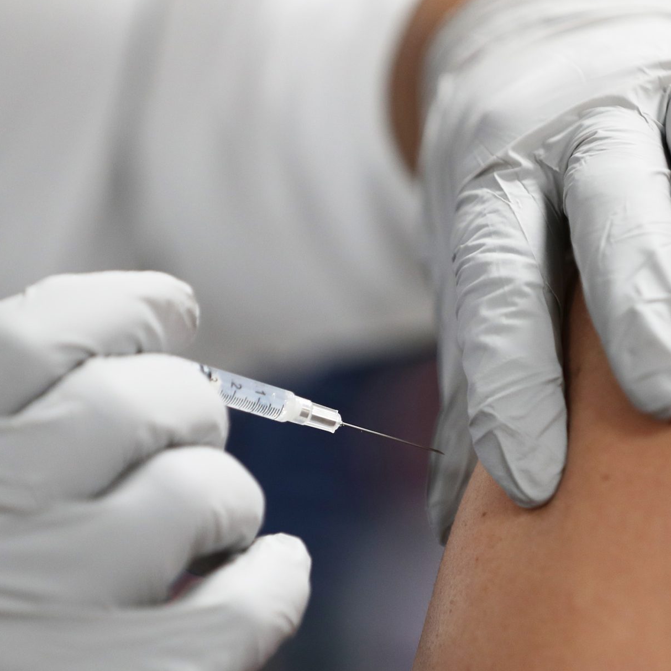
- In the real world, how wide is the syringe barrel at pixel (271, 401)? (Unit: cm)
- 0.7 centimeters
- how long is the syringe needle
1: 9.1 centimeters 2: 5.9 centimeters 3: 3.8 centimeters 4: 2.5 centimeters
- 4
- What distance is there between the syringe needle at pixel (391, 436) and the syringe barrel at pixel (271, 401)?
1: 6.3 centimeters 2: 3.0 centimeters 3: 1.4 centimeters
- 2
